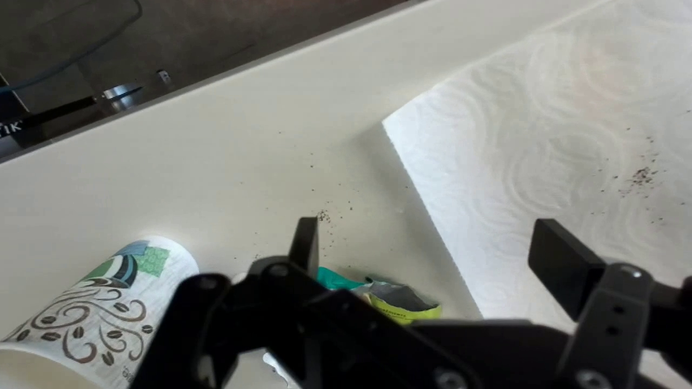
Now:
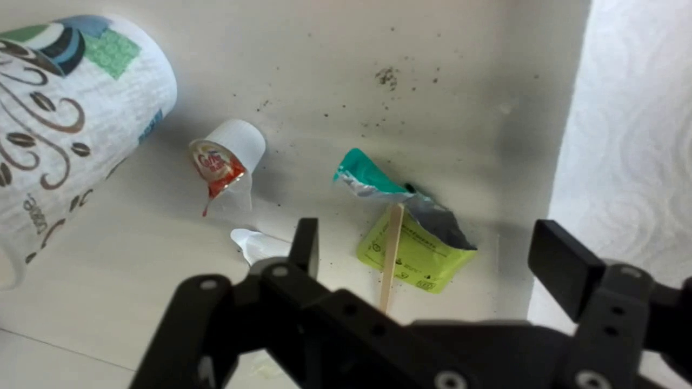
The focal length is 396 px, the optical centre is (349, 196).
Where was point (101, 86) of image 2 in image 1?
[151, 285]
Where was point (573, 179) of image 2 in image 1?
[466, 237]
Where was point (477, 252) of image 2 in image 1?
[439, 308]
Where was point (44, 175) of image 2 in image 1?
[130, 352]
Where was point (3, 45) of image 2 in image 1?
[93, 282]
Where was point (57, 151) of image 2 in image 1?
[134, 334]
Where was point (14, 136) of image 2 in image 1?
[110, 334]
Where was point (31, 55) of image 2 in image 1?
[109, 281]
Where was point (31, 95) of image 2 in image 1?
[114, 305]
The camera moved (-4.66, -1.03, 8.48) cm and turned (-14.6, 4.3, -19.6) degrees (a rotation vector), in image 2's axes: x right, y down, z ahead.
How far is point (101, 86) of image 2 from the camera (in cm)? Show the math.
Same point in image 1: (151, 285)
Lens distortion: small
Corrected for the turn = (151, 285) rotated by (14.6, -4.3, 19.6) degrees = (111, 107)
Parallax in y = 107 - 86 = 21 px
Pixels from centre = 107 - 196 = -89 px
Depth = (focal length * move down - pixels from centre * move ahead) / parallax = (396 * (-1.03) - (-89) * 8.48) / 21 = (-407.88 - (-754.72)) / 21 = 346.84 / 21 = 16.5 cm
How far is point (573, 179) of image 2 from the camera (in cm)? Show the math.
Same point in image 1: (466, 237)
Lens distortion: small
Corrected for the turn = (466, 237) rotated by (14.6, -4.3, 19.6) degrees = (431, 169)
Parallax in x = 431 - 573 = -142 px
Pixels from centre = 431 - 349 = 82 px
Depth = (focal length * move right - pixels from centre * move ahead) / parallax = (396 * (-4.66) - 82 * 8.48) / (-142) = (-1845.36 - 695.36) / (-142) = -2540.72 / (-142) = 17.9 cm
